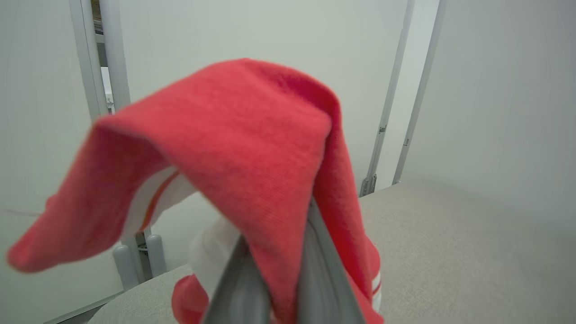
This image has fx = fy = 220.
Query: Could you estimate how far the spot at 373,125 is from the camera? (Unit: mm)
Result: The spot at 373,125 sits about 1073 millimeters away.
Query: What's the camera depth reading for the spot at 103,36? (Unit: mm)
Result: About 411 millimeters.
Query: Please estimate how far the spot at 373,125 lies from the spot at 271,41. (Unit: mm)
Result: Best guess: 675 millimeters.
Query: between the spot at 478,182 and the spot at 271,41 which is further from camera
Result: That's the spot at 478,182.
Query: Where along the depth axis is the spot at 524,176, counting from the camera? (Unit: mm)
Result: About 671 millimeters from the camera.
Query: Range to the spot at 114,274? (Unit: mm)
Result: 583 millimeters.
